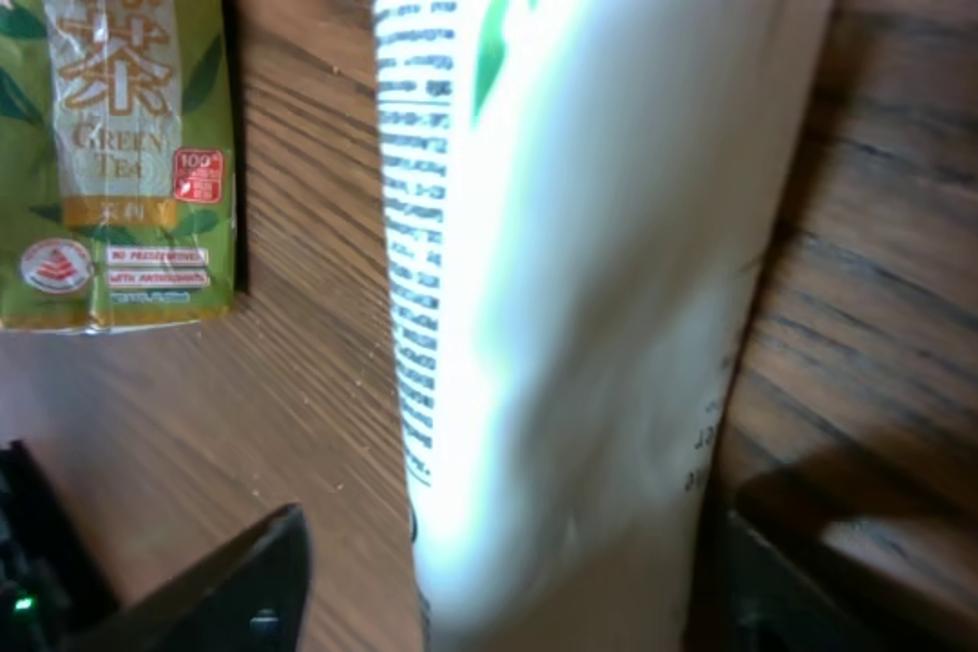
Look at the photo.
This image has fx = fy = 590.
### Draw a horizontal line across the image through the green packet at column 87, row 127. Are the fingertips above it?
No.

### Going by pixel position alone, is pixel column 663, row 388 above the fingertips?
Yes.

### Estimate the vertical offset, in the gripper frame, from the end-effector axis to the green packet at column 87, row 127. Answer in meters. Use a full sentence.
In the tool frame, the vertical correction needed to align with the green packet at column 87, row 127 is 0.056 m up.

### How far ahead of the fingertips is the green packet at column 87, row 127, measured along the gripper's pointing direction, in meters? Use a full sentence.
Moving straight along its axis, the tool tip reaches the level of the green packet at column 87, row 127 after 0.069 m.

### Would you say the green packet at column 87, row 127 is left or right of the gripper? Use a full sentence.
Compared with the jaws, the green packet at column 87, row 127 is off to the left.

